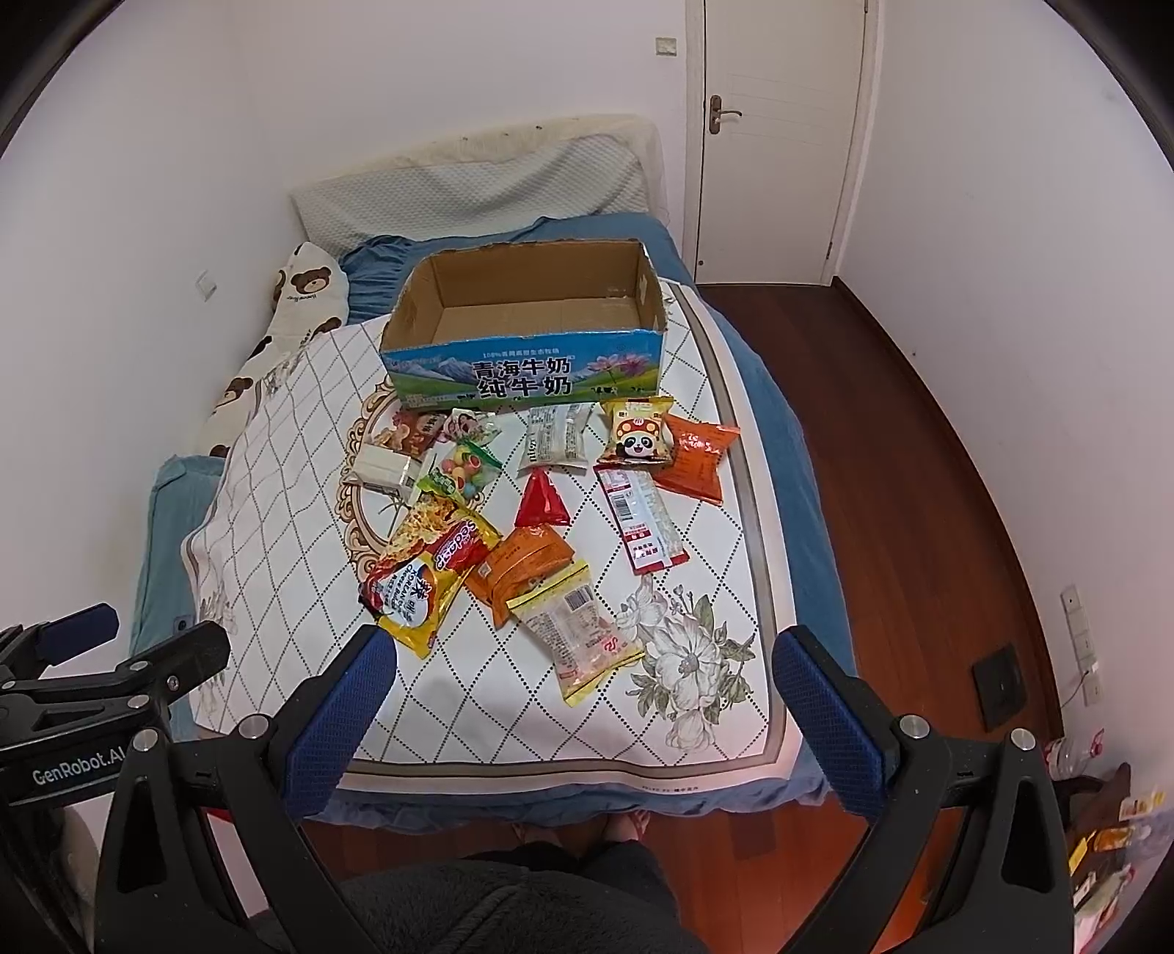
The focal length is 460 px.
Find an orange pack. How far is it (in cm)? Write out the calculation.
Position in the image: (698, 445)
Endpoints: (684, 494), (702, 422)
Apparent size = √((702 − 684)² + (494 − 422)²) = 74 px
True size ≈ 5.9 cm
Depth = focal length × true size / apparent size = 460 × 5.9 / 74 = 36.7 cm
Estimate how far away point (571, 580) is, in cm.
31.2
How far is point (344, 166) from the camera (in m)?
1.27
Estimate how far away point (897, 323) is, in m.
1.61
